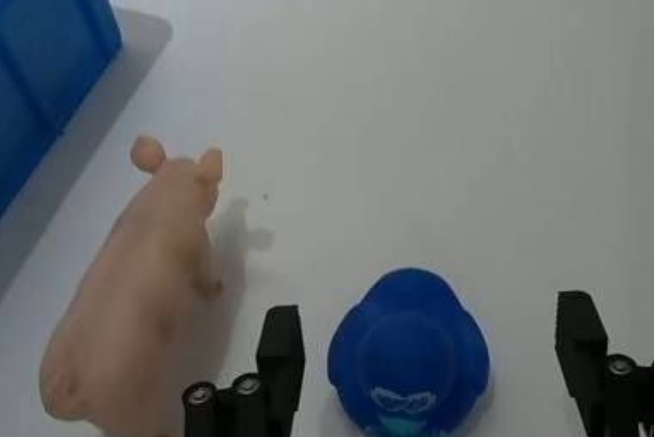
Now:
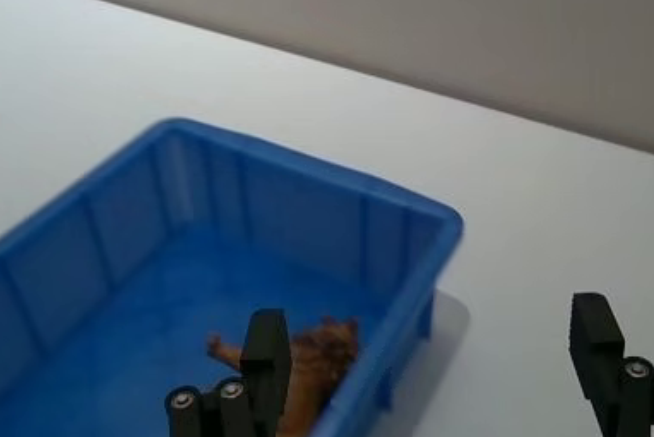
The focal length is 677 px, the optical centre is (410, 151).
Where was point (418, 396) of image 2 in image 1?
[103, 115]
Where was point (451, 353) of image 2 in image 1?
[146, 68]
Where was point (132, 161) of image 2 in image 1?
out of view
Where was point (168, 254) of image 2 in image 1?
out of view
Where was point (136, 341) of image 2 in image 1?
out of view
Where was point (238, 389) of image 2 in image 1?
on the gripper
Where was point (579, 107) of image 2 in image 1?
out of view
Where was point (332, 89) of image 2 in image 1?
out of view
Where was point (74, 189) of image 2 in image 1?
out of view
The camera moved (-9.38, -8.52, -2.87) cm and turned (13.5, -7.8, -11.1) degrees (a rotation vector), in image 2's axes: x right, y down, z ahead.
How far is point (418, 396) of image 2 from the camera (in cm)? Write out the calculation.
In image 1: (103, 115)
Lens distortion: small
With the camera's turn undone = (103, 115) rotated by (-13.5, 7.8, 11.1) degrees = (204, 225)
Disparity in x = 204 - 418 = -214 px
Pixels from centre = 204 - 410 = -206 px
Depth = (focal length · move right - pixels from centre · move ahead) / disparity = (677 · (-9.38) - (-206) · (-2.87)) / (-214) = (-6350.26 - 591.22) / (-214) = -6941.48 / (-214) = 32.4 cm
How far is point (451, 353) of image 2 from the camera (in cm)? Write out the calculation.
In image 1: (146, 68)
Lens distortion: small
With the camera's turn undone = (146, 68) rotated by (-13.5, 7.8, 11.1) degrees = (254, 189)
Disparity in x = 254 - 451 = -197 px
Pixels from centre = 254 - 410 = -156 px
Depth = (focal length · move right - pixels from centre · move ahead) / disparity = (677 · (-9.38) - (-156) · (-2.87)) / (-197) = (-6350.26 - 447.72) / (-197) = -6797.98 / (-197) = 34.5 cm
